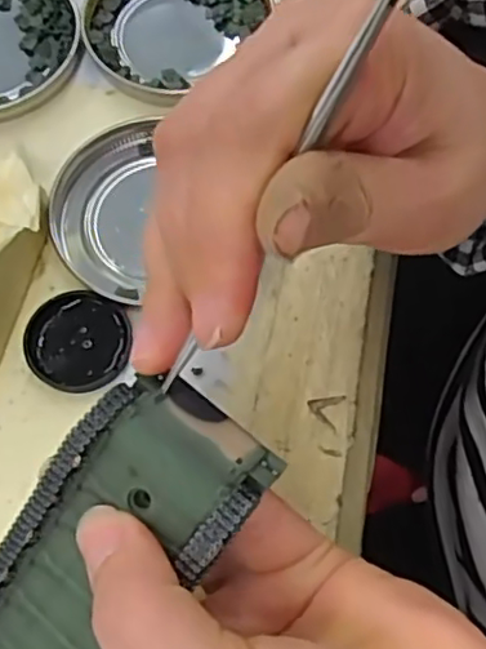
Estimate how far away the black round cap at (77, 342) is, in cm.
25.6
